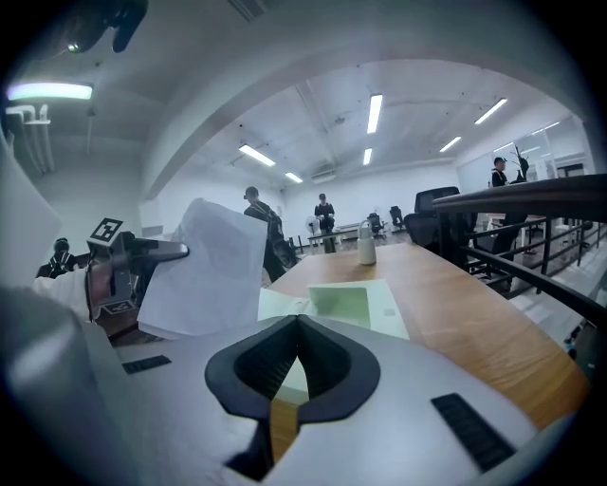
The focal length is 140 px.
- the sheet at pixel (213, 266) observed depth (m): 0.25
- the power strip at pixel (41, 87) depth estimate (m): Power strip not found.
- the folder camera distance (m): 0.37
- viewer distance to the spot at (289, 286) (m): 0.62
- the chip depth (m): Not found.
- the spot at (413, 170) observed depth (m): 4.43
